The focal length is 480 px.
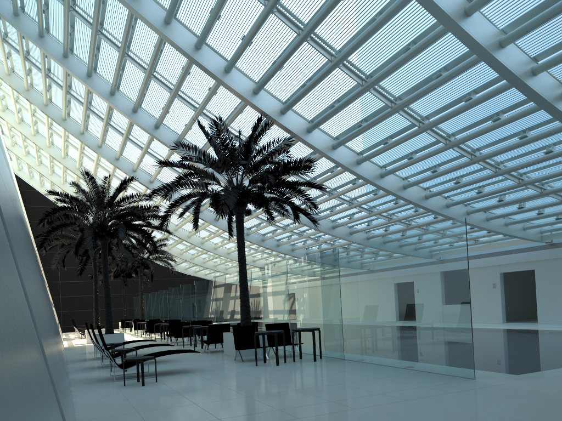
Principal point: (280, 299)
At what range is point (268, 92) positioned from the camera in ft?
45.9

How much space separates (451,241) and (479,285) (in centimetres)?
1578

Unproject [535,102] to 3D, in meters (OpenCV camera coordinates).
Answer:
(5.22, -4.03, 9.81)

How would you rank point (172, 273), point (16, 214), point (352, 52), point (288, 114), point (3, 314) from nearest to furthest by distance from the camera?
1. point (3, 314)
2. point (16, 214)
3. point (352, 52)
4. point (288, 114)
5. point (172, 273)

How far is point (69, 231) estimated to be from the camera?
1572 inches

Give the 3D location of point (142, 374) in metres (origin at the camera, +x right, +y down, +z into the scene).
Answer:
(-2.59, 1.40, 8.97)

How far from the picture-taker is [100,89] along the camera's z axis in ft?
58.0

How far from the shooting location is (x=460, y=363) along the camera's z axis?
8.04 metres

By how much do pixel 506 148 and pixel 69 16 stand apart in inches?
535

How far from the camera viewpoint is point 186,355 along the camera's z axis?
14431mm

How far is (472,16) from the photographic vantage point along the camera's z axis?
29.0ft

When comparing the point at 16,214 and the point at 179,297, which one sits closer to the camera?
the point at 16,214

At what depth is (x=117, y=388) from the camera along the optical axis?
8.86 metres

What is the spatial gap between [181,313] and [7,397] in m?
22.9

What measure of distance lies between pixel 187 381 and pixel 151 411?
8.69 ft

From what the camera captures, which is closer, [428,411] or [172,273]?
[428,411]

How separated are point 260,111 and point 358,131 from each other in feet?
9.44

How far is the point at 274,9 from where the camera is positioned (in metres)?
10.7

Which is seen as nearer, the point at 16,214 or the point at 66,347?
the point at 16,214

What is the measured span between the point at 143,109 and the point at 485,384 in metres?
16.4

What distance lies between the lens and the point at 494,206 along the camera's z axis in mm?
15903

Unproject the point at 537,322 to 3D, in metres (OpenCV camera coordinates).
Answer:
(11.21, 0.99, 20.91)

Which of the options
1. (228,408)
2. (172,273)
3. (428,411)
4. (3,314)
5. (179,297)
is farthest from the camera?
(172,273)
